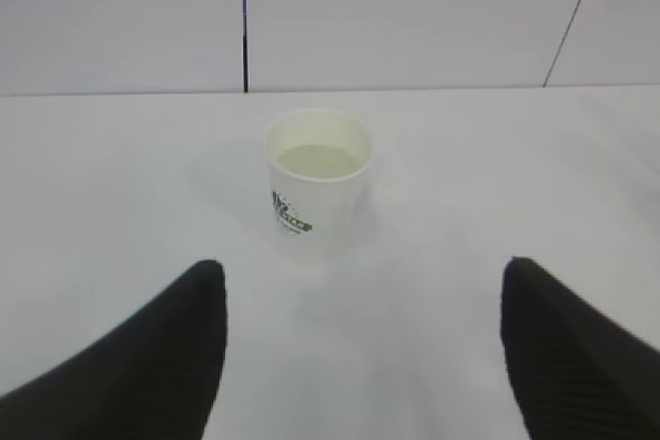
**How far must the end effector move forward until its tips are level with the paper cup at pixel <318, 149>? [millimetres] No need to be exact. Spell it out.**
Two hundred ninety-one millimetres

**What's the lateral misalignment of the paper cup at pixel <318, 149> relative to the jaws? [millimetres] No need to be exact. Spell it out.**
Thirty-four millimetres to the left

